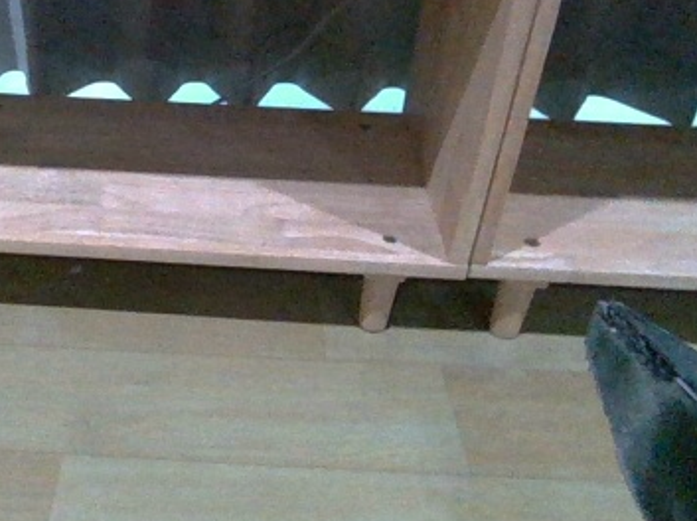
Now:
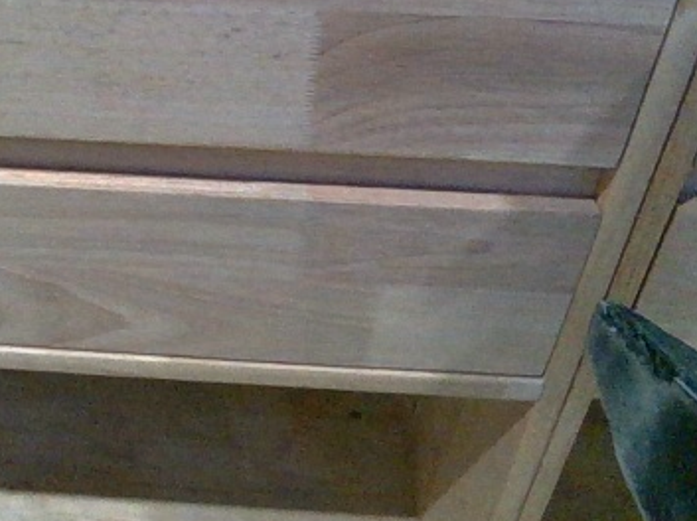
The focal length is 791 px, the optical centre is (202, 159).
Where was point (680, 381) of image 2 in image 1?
on the gripper
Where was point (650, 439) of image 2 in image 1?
on the gripper
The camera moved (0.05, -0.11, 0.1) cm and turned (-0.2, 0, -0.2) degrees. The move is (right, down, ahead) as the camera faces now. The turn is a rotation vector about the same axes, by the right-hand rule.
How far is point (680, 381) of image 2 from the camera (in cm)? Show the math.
In image 1: it moves with the camera, so can't triangulate
Estimated depth ≈ 8.4 cm
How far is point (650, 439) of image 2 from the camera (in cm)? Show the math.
In image 1: it moves with the camera, so can't triangulate
Estimated depth ≈ 8.9 cm
